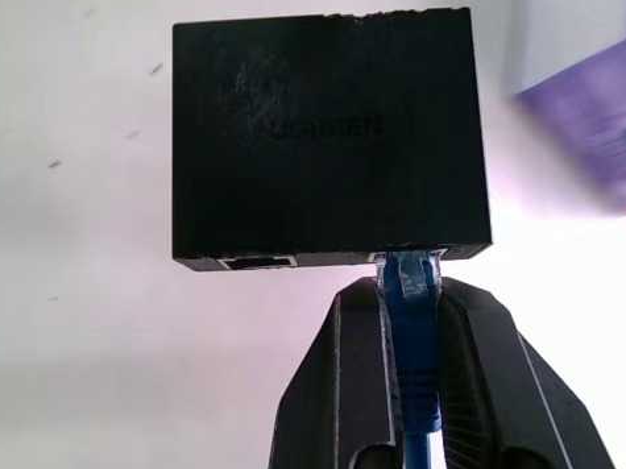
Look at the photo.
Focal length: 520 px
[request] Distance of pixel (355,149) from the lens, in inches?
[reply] 3.6 in
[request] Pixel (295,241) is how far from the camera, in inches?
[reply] 3.5 in
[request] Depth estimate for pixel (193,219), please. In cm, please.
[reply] 8.8 cm
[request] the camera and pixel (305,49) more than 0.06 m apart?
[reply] yes
